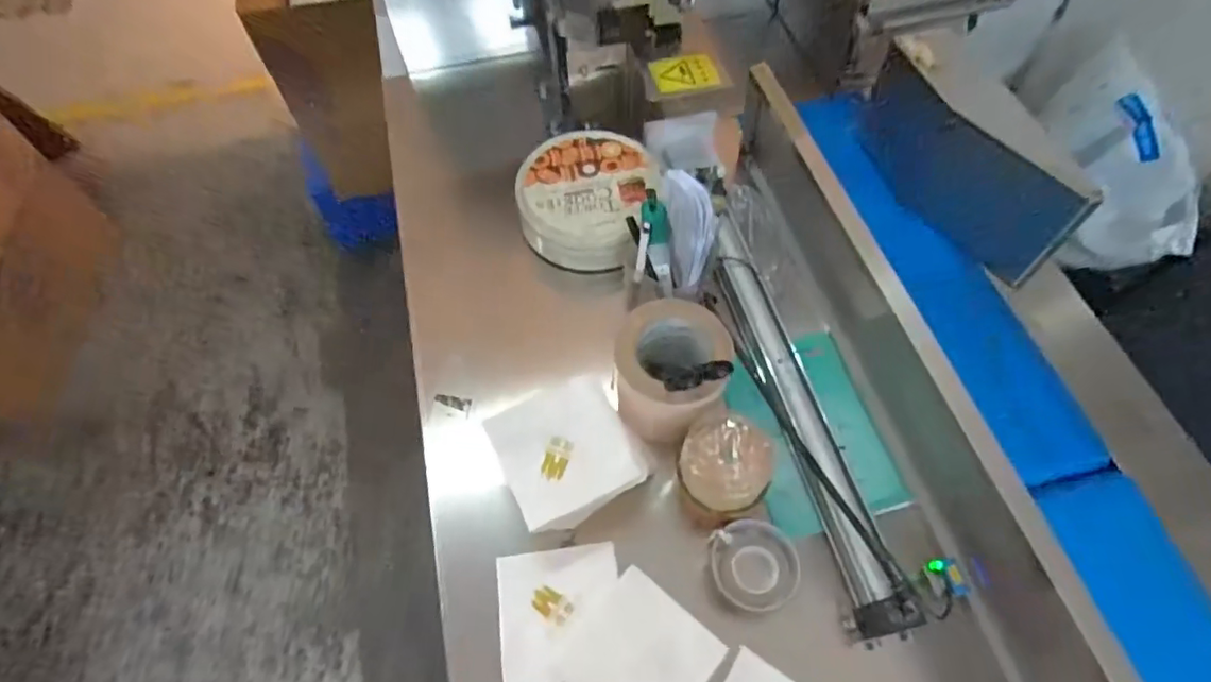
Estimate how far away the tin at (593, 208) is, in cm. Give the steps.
Edges: (515, 182), (659, 182)
Actual span ≈ 18.8 cm
Span in the image = 659 − 515 = 144 px
Focal length ≈ 620 px
Depth = focal length × actual span ÷ span in the image = 620 × 18.8 ÷ 144 = 80.9 cm
